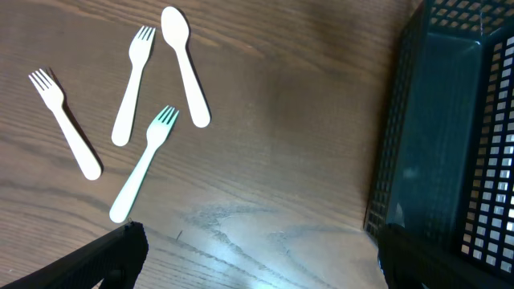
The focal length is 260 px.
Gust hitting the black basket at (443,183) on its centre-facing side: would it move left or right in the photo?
Right.
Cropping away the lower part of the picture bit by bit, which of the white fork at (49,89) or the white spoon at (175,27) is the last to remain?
The white spoon.
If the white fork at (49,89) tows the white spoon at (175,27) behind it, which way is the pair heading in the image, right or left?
Left.
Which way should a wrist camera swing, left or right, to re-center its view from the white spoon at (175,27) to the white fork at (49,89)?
Left.
